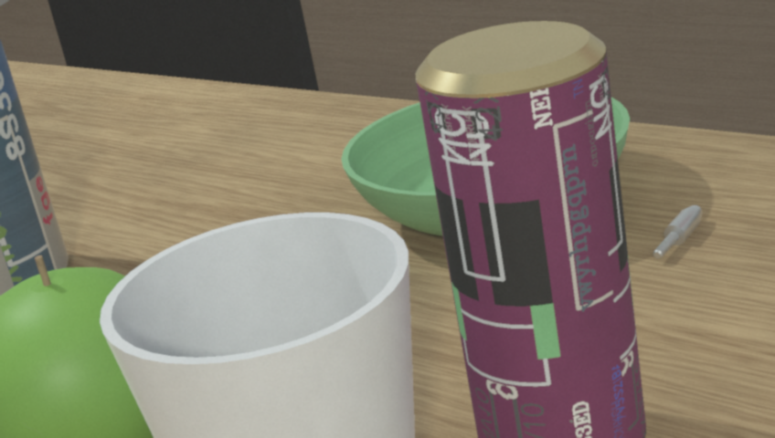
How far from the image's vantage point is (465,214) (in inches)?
13.49

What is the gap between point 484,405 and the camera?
374 millimetres

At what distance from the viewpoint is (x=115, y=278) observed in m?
0.417

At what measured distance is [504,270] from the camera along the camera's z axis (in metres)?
0.344

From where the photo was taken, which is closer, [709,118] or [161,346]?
[161,346]

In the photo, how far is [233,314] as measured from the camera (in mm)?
371

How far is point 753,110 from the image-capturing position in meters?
2.652

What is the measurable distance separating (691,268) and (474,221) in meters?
0.176

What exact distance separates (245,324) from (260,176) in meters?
0.295

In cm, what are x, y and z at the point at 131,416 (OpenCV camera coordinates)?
(-8.2, 6.3, 39.7)

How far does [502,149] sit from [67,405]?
163 mm

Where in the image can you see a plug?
(679, 229)

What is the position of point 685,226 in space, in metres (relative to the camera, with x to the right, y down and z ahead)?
(0.122, 0.003, 0.505)

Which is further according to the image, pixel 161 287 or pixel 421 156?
pixel 421 156

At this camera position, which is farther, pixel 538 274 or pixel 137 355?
pixel 538 274

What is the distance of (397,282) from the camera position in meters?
0.315

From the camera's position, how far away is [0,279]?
1.824ft

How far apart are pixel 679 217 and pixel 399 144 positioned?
0.494 feet
